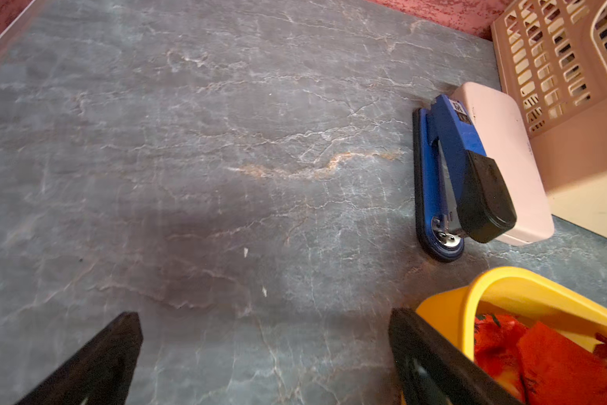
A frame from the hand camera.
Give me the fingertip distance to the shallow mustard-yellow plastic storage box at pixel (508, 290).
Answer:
Close to 17.4 centimeters.
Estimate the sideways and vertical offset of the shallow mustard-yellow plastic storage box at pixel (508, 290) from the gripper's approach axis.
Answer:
Move the gripper 15.7 centimeters right and 5.1 centimeters down.
